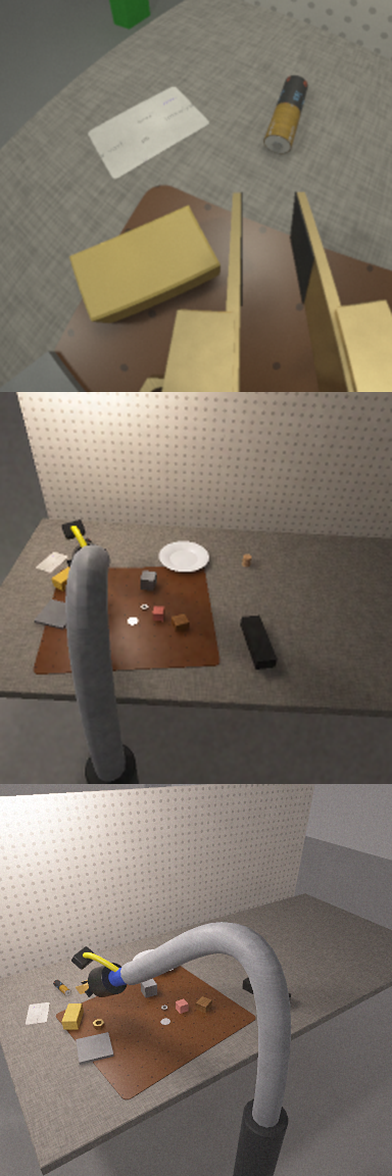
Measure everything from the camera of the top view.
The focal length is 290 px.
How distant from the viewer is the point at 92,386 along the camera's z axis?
0.14 m

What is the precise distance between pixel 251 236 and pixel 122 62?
8.13 inches

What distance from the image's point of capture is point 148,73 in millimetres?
255

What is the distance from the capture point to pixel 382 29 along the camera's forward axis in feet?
0.95

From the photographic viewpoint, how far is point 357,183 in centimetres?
19.4

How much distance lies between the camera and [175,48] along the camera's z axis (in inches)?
10.62

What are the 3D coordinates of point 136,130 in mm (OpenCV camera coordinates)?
(-47, -50, 224)

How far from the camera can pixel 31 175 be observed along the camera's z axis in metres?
0.21

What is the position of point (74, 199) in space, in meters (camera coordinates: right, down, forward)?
(-0.088, 0.005, 0.201)

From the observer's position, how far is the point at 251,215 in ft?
0.62

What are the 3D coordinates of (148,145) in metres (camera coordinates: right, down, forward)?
(-0.036, -0.037, 0.217)

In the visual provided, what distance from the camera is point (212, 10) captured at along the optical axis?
303mm

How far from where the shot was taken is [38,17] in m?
1.67
